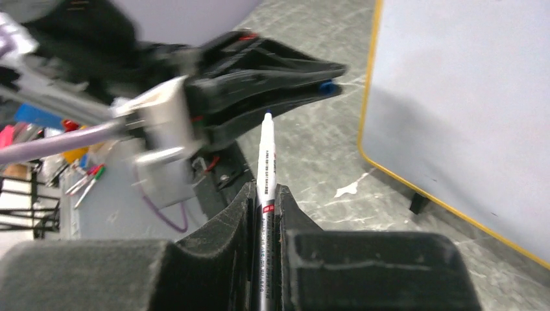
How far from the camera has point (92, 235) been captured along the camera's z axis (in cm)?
68.7

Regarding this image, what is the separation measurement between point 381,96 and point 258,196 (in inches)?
9.54

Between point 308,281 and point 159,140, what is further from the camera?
point 159,140

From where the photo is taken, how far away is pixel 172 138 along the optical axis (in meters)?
0.177

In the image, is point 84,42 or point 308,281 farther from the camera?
point 84,42

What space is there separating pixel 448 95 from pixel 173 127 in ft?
0.806

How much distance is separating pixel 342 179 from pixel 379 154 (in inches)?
3.01

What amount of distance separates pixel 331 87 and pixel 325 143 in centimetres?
23.1

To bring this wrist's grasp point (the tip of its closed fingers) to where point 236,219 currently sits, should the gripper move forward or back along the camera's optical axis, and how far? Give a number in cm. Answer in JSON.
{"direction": "back", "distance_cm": 5.4}

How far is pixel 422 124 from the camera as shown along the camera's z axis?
300 mm

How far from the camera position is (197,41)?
0.705 metres

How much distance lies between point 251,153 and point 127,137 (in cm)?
37.5

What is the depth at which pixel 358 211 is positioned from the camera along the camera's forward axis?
0.400m

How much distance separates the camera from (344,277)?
32 mm

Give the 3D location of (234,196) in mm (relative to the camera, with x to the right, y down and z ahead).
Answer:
(-83, 77, 510)

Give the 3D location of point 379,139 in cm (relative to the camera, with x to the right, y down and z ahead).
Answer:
(12.7, -1.9, 35.8)

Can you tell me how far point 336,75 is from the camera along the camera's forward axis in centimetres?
23.0

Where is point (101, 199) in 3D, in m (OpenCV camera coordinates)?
(-0.460, 0.118, 0.719)

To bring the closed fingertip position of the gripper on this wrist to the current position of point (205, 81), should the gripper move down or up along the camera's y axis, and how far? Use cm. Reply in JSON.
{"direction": "up", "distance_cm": 6.6}

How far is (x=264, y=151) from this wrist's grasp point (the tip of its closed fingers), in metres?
0.023

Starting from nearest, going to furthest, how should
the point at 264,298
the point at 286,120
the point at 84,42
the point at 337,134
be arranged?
the point at 264,298 < the point at 84,42 < the point at 337,134 < the point at 286,120

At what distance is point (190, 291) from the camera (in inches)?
1.84

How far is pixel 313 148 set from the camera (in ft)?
1.539

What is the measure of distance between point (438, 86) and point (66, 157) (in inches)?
38.67

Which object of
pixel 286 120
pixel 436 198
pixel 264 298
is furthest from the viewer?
pixel 286 120

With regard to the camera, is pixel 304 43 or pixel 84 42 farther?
pixel 304 43

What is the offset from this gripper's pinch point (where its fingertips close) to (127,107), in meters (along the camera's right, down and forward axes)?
(-0.087, -0.047, 0.020)
